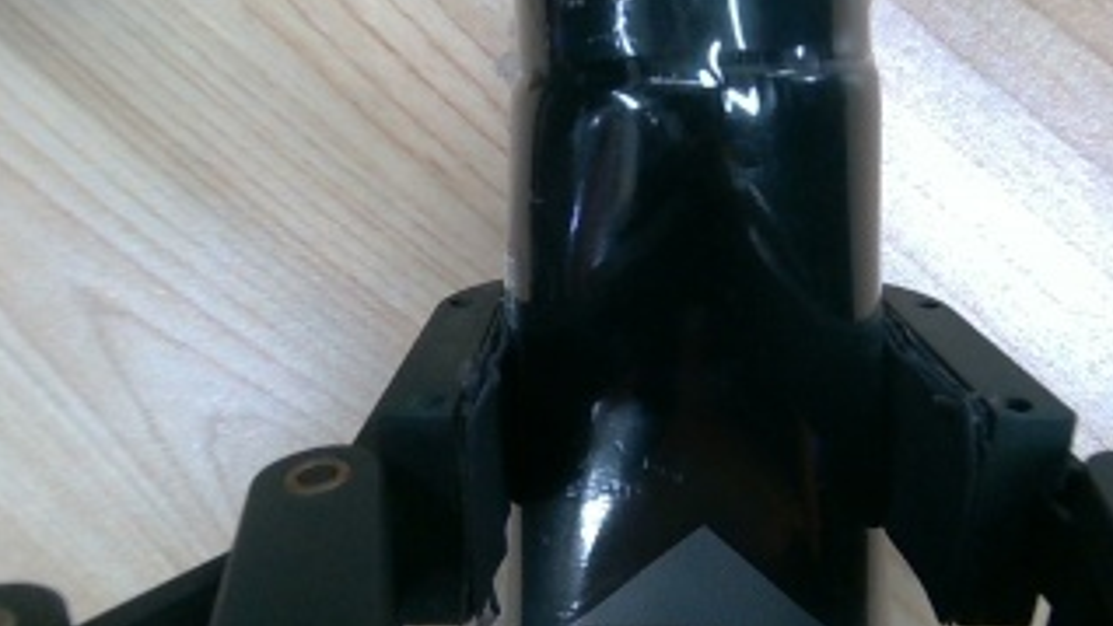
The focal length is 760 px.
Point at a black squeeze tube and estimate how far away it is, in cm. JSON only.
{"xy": [691, 302], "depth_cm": 7.3}
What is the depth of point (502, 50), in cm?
11.9
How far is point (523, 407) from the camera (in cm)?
8.2
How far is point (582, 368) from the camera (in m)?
0.076
